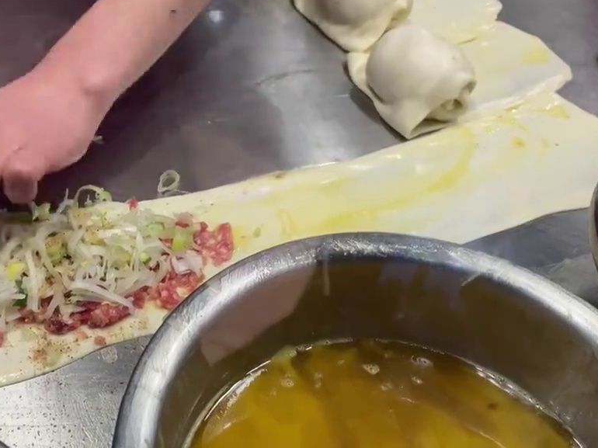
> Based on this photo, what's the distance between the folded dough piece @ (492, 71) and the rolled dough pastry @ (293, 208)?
24.6 cm
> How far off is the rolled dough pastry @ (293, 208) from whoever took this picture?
88.8 cm
